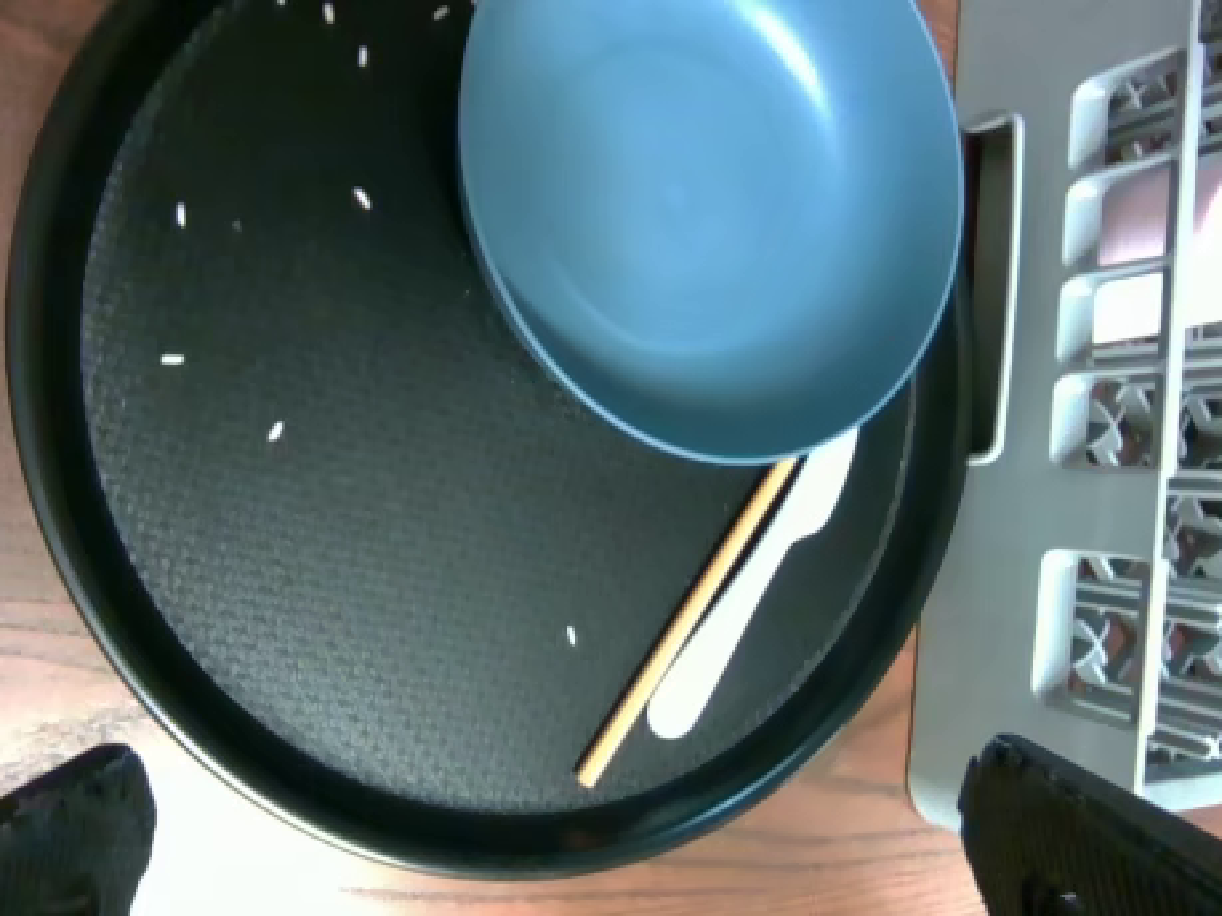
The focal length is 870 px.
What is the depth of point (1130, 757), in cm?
31.5
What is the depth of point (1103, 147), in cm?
34.2
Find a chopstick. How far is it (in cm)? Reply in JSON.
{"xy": [698, 600], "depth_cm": 33.9}
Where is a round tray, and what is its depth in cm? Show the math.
Location: (379, 549)
Edge pixels: (27, 189), (848, 715)
Size in the image = sqrt((848 - 27)^2 + (715 - 189)^2) = 975 px
Physical size ≈ 33.9 cm
Distance = focal length * physical size / size in the image = 870 * 33.9 / 975 = 30.2 cm
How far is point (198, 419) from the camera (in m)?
0.265
